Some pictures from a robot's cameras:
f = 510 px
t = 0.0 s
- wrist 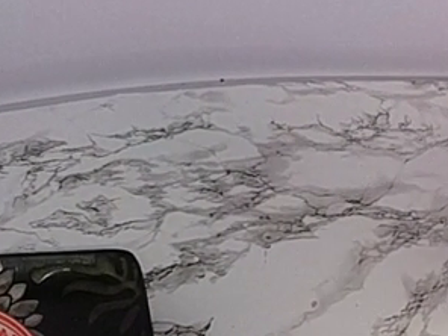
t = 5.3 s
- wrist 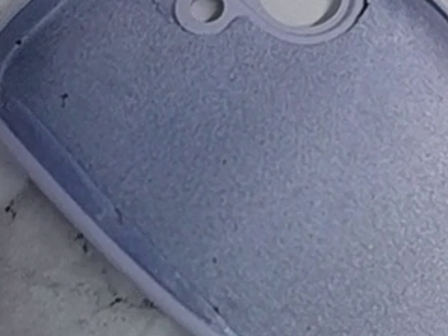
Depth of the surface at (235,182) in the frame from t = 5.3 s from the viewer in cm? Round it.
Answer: 9
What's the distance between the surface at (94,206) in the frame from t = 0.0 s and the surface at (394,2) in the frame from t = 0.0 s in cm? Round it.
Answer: 43
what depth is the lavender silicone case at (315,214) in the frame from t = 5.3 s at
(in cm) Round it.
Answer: 9
